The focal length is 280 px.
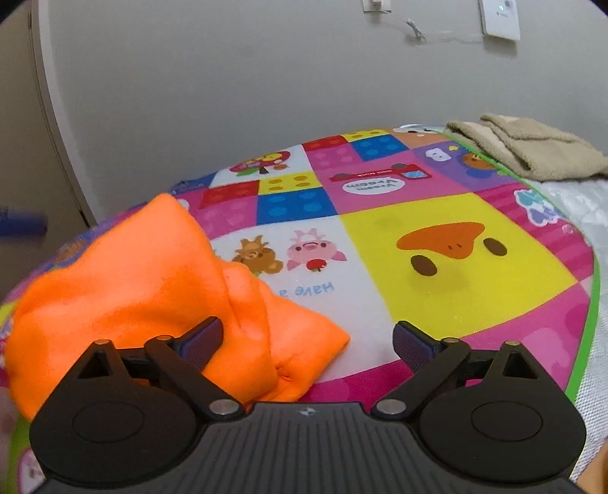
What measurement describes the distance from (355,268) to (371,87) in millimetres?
732

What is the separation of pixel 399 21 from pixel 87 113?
1271 millimetres

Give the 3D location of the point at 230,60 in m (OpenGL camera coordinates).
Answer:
(-0.257, 0.635, -0.729)

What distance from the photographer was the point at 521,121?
444 millimetres

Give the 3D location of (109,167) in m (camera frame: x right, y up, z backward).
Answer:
(-0.906, 0.413, -1.008)

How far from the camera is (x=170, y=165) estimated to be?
98.8 centimetres

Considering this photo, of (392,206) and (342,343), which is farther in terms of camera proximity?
(392,206)

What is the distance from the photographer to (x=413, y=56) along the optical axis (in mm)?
647

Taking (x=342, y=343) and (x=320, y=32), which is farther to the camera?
(x=320, y=32)

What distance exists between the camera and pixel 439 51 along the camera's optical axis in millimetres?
615

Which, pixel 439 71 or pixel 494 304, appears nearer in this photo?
pixel 494 304

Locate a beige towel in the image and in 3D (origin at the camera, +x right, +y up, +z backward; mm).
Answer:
(532, 148), at (418, 207, -388)

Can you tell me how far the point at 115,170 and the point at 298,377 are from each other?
1311mm

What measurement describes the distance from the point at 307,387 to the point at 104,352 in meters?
0.11

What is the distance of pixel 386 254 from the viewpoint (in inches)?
10.09

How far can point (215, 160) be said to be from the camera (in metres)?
0.96

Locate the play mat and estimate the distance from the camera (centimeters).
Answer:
(475, 274), 21.6 centimeters

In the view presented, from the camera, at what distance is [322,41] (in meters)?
0.67

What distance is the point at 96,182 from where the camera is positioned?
1.06 metres
